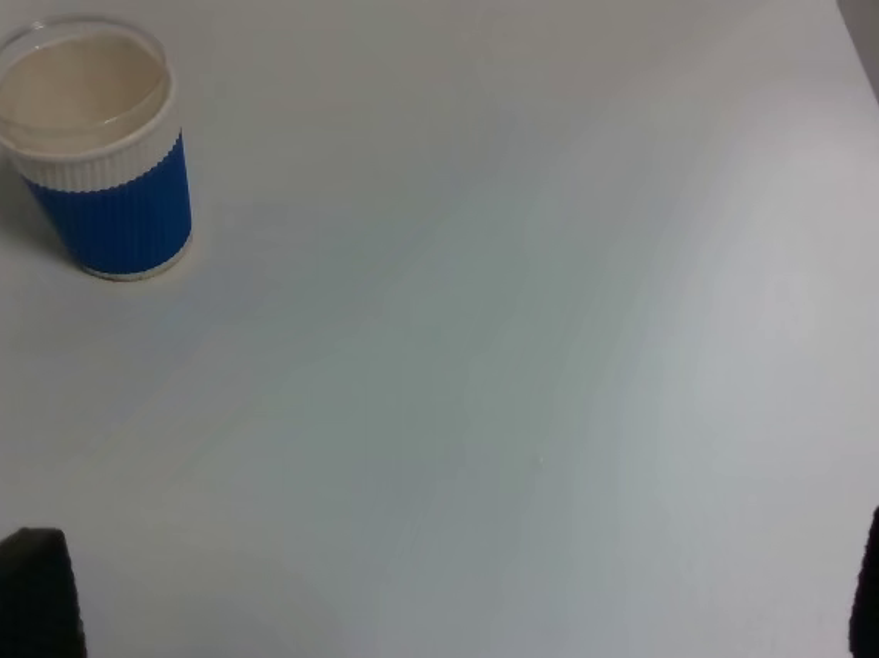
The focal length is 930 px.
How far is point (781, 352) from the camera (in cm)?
42.6
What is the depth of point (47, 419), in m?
0.388
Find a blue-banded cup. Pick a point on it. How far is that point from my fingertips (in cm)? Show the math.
Where the fingertips would meet: at (483, 614), depth ≈ 12.0 cm
Blue-banded cup: at (97, 147), depth ≈ 36.3 cm
Forward = object depth − fingertip depth = 36.3 − 12.0 = 24.3 cm
Right of the fingertips ≈ -14.0 cm
Down from the fingertips ≈ -11.9 cm
Distance = √(forward² + right² + down²) = √(24.3² + (-14.0)² + (-11.9)²) = 30.5 cm
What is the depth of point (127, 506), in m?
0.366
